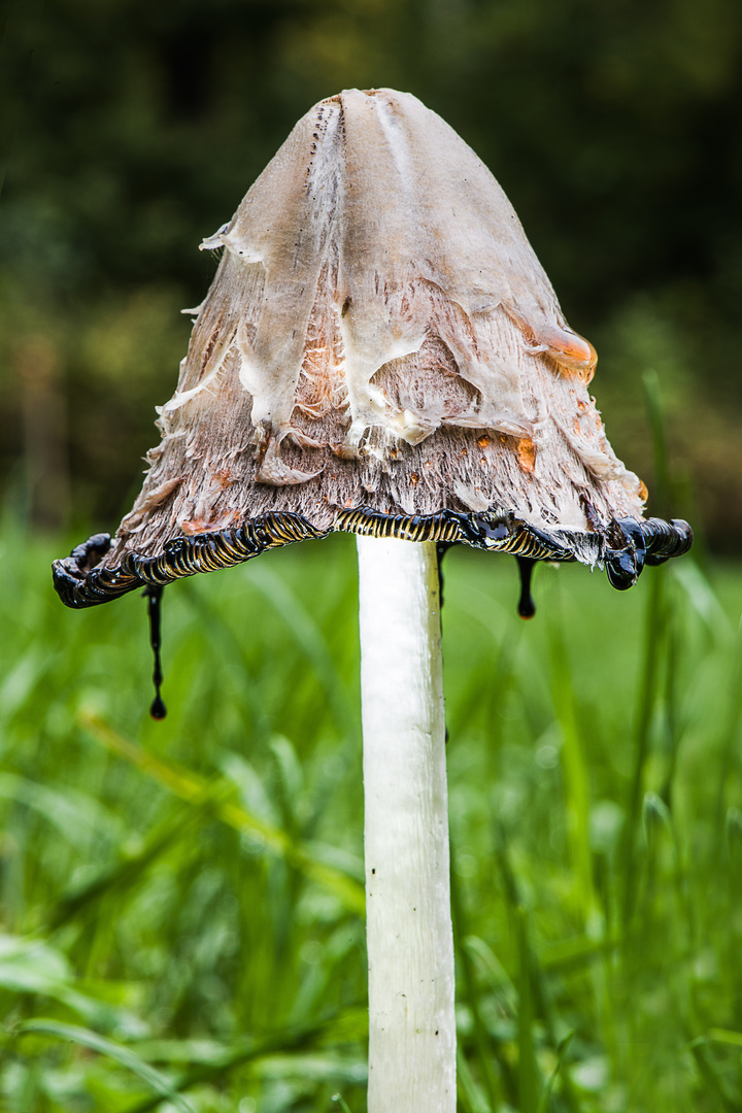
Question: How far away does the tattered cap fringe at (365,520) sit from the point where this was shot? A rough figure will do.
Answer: Maybe 12 centimeters.

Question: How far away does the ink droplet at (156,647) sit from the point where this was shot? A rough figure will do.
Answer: Maybe 15 centimeters.

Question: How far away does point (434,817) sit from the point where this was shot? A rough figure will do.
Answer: Maybe 13 centimeters.

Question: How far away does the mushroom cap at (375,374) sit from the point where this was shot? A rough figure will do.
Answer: Maybe 12 centimeters.

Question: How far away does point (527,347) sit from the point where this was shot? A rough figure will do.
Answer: Maybe 13 centimeters.

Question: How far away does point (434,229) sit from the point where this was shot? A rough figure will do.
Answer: Maybe 13 centimeters.

